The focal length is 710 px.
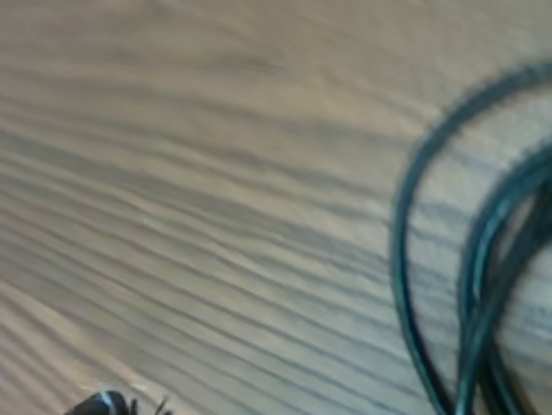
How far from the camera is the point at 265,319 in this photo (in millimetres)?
247

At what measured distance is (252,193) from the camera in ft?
0.838

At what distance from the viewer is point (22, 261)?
293 millimetres

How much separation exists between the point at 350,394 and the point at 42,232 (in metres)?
0.136

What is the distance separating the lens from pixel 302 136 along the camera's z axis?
0.820ft

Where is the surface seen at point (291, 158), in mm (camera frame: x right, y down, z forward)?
(6, -17, 251)

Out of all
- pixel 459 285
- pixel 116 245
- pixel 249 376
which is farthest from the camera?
pixel 116 245

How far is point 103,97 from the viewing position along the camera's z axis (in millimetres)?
288

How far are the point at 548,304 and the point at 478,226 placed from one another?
1.27 inches

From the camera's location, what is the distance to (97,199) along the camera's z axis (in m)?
0.283

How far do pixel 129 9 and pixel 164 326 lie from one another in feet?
0.403

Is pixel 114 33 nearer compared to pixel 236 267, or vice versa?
pixel 236 267

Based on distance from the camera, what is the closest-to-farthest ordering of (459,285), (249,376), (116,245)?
(459,285)
(249,376)
(116,245)

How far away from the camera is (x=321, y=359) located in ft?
0.775

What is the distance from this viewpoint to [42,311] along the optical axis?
286 millimetres

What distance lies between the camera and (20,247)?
0.294 metres

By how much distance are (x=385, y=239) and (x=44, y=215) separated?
13.6cm

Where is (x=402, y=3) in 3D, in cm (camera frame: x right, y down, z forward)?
(4.4, -7.1, 24.0)

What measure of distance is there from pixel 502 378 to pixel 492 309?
0.069 feet

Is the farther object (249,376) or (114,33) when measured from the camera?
(114,33)

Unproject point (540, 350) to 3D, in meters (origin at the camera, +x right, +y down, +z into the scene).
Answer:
(0.080, 0.044, 0.206)

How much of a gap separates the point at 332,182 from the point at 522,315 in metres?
0.077

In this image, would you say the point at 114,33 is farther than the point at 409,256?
Yes
